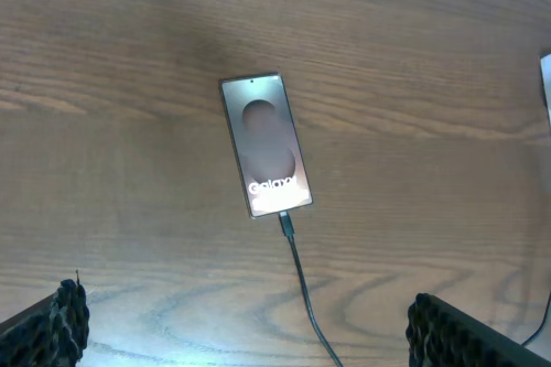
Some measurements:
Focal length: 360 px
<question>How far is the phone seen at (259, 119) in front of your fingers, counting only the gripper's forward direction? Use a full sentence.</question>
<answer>In the gripper's forward direction, the gap from the tips to the phone seen at (259, 119) measures 13.5 inches.</answer>
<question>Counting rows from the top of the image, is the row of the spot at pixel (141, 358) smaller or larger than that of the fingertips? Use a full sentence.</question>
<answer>The row number is larger for the spot at pixel (141, 358).</answer>
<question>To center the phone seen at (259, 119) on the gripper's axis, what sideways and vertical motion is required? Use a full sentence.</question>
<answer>To center the phone seen at (259, 119) on the tool axis, the gripper moves 0.2 inches right and 1.6 inches down.</answer>
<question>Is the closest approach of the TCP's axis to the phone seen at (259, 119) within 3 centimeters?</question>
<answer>No.</answer>
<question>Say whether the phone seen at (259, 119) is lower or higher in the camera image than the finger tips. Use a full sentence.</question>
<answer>In the camera image, the phone seen at (259, 119) appears higher than the finger tips.</answer>
